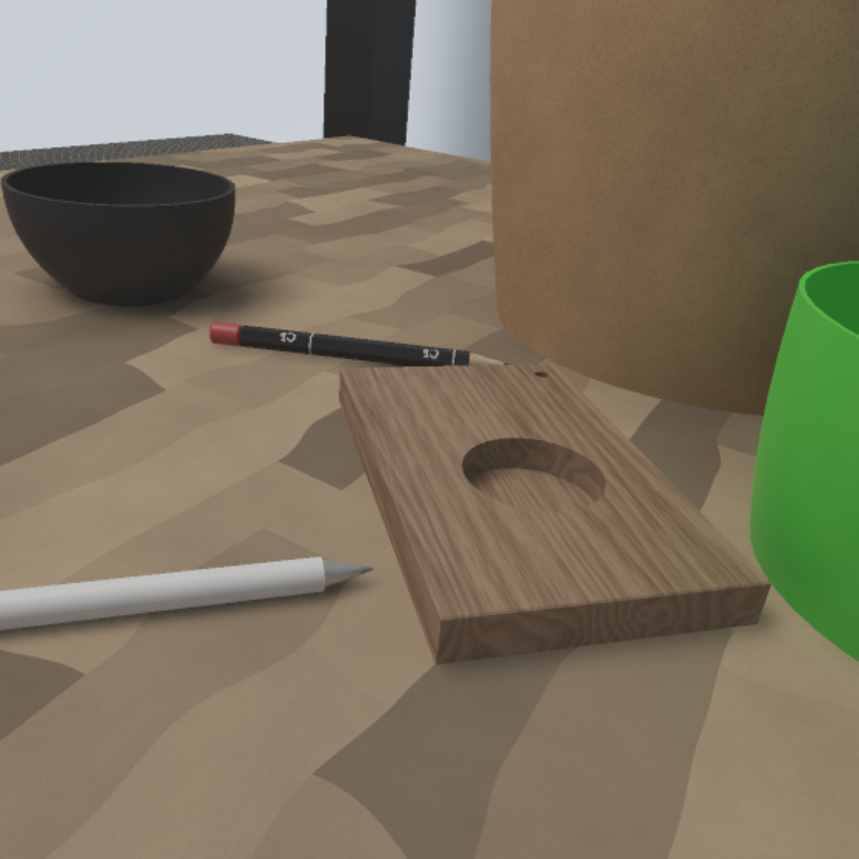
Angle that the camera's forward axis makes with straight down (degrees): 63 degrees
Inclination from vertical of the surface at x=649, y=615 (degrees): 0 degrees
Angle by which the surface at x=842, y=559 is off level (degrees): 83 degrees
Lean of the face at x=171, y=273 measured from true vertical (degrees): 30 degrees
